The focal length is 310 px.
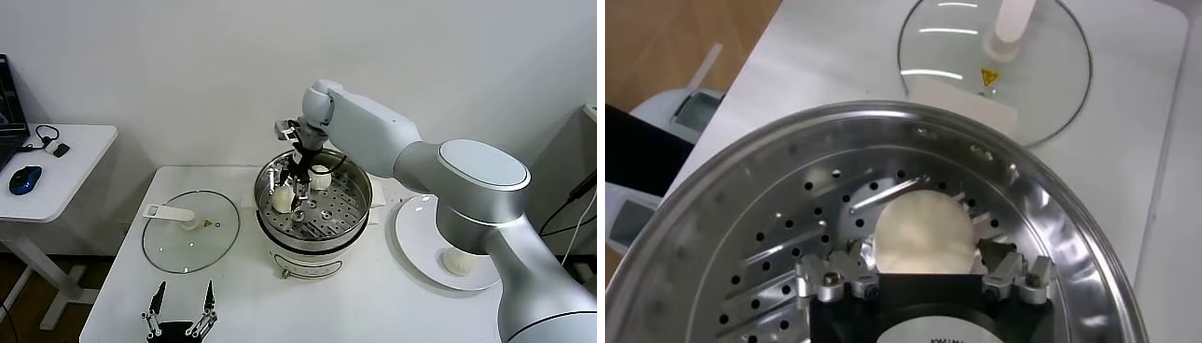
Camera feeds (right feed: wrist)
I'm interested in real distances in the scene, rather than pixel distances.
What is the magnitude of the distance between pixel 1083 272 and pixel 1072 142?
274 millimetres

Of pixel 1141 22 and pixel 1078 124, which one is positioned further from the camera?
pixel 1141 22

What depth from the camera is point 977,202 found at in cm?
24.9

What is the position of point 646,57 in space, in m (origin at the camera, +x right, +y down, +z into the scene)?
(-1.083, -0.480, 1.260)

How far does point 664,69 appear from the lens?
49.19 inches

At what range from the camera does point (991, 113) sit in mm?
213

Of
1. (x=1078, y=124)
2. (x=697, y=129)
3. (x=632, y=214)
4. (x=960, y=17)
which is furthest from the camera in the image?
(x=697, y=129)

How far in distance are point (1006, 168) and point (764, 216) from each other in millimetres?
189

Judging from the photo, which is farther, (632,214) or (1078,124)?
(632,214)

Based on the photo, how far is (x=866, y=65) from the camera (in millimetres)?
445

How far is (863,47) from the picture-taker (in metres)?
0.453

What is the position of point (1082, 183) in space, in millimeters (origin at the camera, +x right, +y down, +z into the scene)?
(234, 14, 404)

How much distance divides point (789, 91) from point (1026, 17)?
1.086 ft

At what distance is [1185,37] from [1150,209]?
284 mm

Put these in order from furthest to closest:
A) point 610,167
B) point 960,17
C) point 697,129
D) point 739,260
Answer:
1. point 697,129
2. point 610,167
3. point 960,17
4. point 739,260

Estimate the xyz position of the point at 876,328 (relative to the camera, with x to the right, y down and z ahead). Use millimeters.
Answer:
(-13, 65, 127)

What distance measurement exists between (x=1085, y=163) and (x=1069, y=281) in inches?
9.85

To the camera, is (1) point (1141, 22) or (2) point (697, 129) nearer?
(1) point (1141, 22)

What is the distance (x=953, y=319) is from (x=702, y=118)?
3.808ft

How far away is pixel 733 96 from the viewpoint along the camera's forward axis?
16.99 inches

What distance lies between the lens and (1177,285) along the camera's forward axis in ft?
1.212

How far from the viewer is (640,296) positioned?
17.3 centimetres

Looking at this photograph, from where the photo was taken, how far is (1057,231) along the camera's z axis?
0.207m
